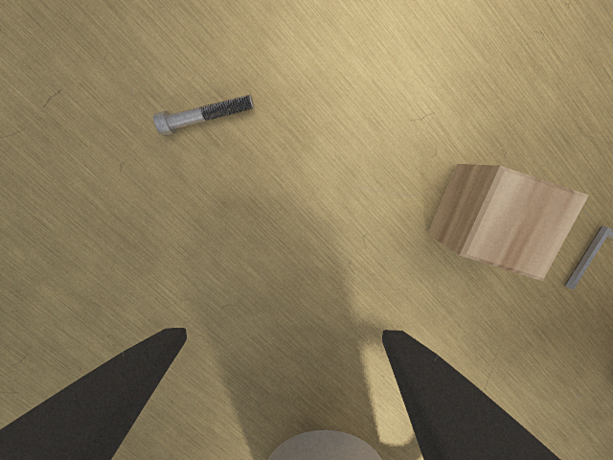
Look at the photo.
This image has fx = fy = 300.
fingertip aim correction toward the block = right: 8 centimeters and up: 4 centimeters
alignment offset from the gripper axis to the bolt = left: 4 centimeters and up: 8 centimeters
fingertip plane to the block = 1 centimeter
